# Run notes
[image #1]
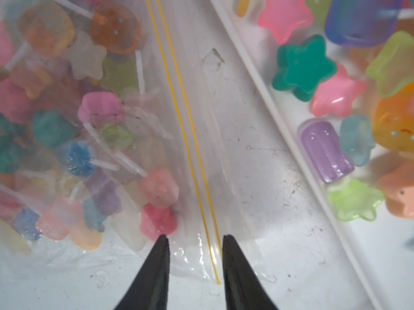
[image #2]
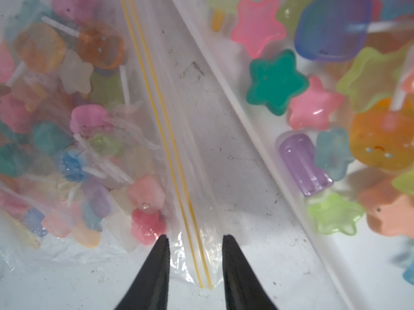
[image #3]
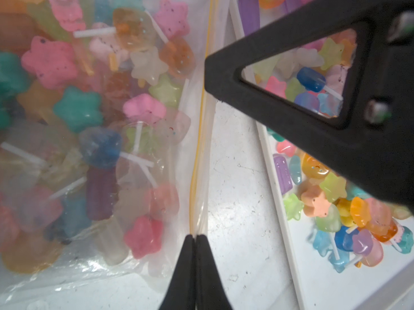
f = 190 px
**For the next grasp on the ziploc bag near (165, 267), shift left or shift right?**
My answer: left.

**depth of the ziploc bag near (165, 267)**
Depth: 13 cm.

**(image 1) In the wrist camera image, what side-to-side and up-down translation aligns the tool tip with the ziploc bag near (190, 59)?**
That's 0 cm to the left and 8 cm up.

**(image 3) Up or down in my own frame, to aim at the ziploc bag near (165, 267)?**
Down, in the image.

